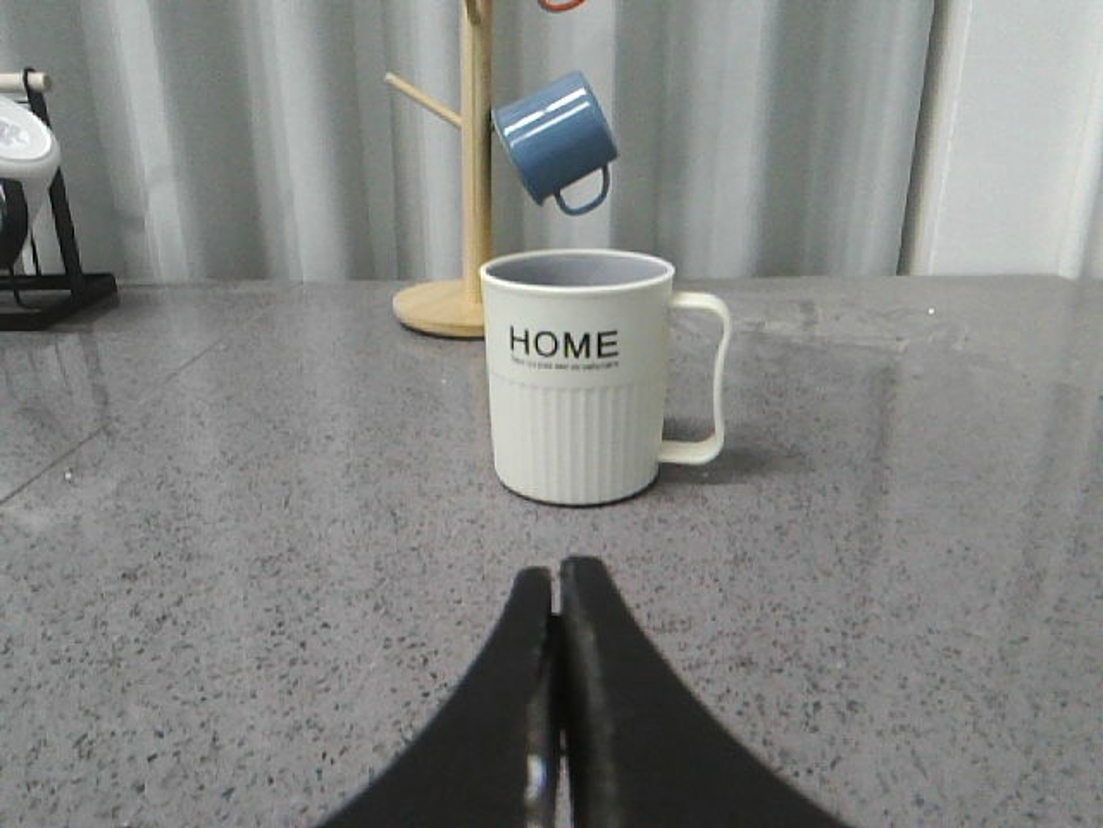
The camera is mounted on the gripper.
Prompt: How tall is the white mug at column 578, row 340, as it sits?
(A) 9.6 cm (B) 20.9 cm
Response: A

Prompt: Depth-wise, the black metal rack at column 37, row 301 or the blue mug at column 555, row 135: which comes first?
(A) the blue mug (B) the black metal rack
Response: A

